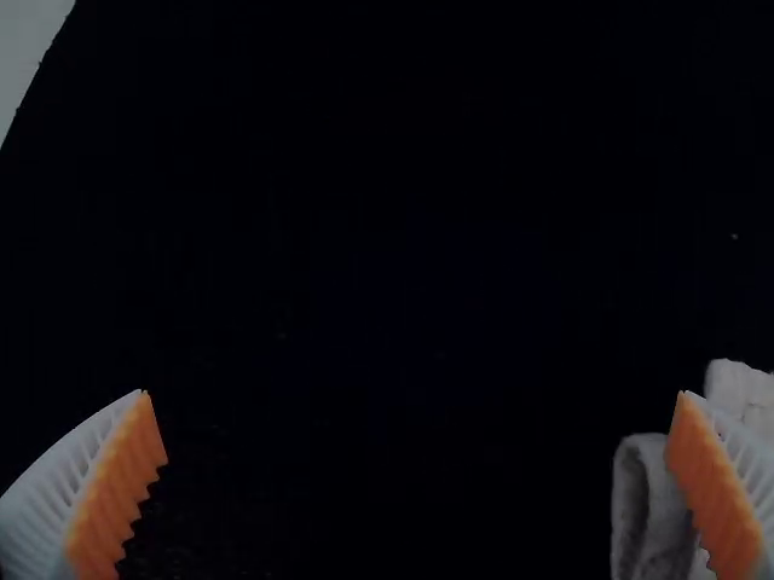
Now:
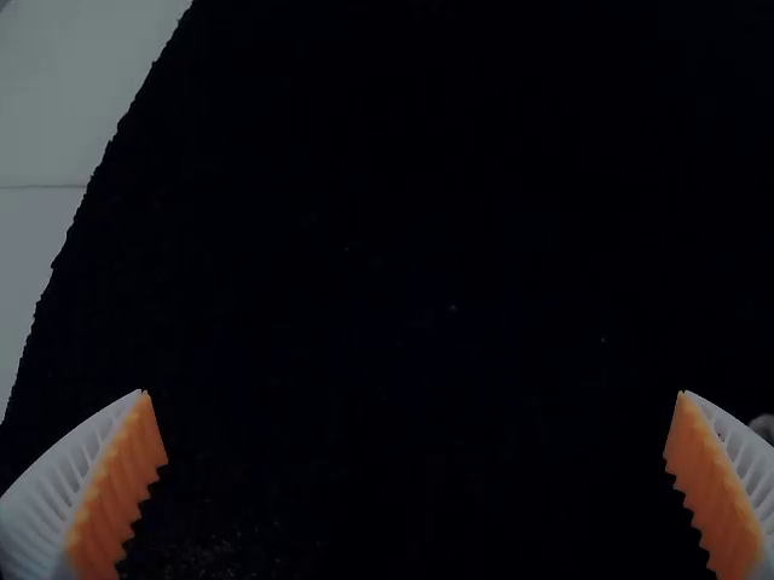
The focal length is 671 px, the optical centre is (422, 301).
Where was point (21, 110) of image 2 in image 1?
out of view
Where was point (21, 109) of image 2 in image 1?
out of view
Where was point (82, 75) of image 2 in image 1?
out of view
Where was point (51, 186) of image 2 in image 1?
out of view
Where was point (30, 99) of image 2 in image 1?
out of view
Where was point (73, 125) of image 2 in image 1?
out of view
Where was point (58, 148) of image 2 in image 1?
out of view
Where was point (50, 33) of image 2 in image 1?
out of view
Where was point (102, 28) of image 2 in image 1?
out of view
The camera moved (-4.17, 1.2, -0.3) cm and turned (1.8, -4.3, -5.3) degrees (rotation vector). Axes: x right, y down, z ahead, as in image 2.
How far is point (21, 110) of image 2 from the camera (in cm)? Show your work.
In image 1: out of view, so can't triangulate
Depth ≈ 29.9 cm
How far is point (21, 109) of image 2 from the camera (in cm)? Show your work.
In image 1: out of view, so can't triangulate
Depth ≈ 29.9 cm
